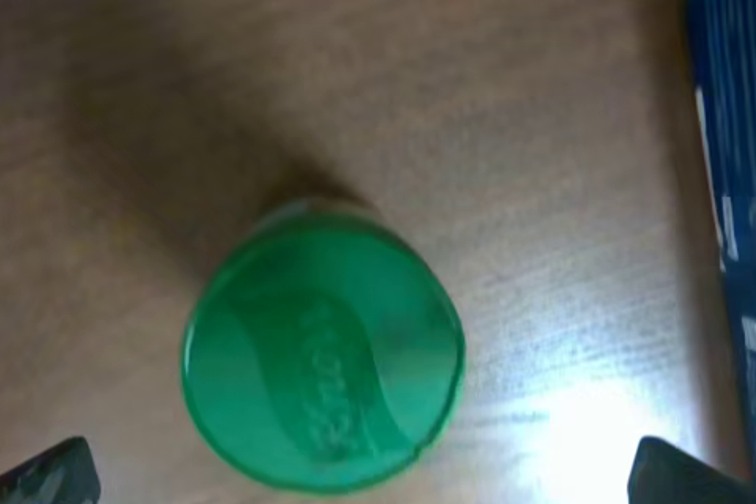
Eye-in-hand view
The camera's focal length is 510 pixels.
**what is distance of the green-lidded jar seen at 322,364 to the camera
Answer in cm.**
The camera is 11.4 centimeters from the green-lidded jar seen at 322,364.

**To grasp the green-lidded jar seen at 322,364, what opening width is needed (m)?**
Best guess: 0.064 meters.

